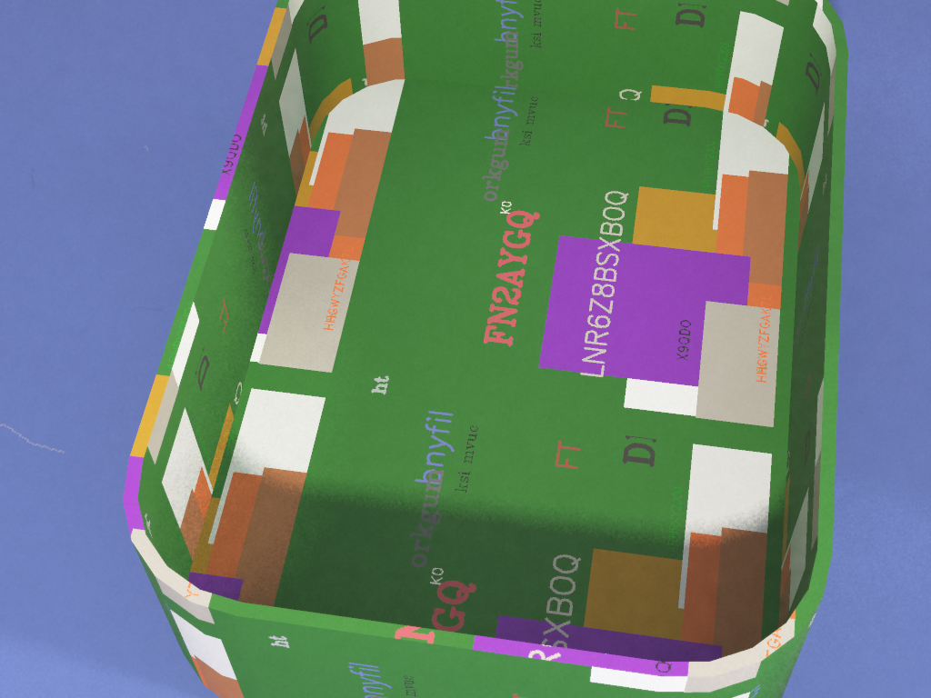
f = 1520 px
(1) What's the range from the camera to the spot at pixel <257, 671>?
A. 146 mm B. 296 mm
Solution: B. 296 mm
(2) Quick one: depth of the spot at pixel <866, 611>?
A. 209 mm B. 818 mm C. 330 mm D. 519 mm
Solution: C. 330 mm
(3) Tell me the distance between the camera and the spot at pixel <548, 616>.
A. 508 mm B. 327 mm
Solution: B. 327 mm
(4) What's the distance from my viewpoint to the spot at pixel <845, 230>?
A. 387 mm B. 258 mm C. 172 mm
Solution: A. 387 mm
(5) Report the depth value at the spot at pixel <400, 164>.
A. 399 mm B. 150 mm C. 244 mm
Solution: A. 399 mm
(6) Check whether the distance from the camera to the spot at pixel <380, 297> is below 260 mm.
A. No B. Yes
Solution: A. No
